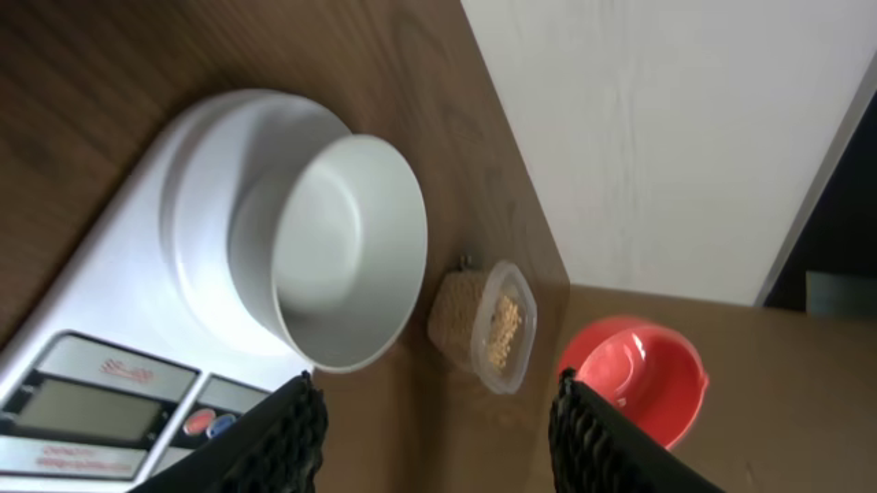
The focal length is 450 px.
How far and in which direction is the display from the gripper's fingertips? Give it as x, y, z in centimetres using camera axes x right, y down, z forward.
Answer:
[-15.1, 3.3, 8.6]
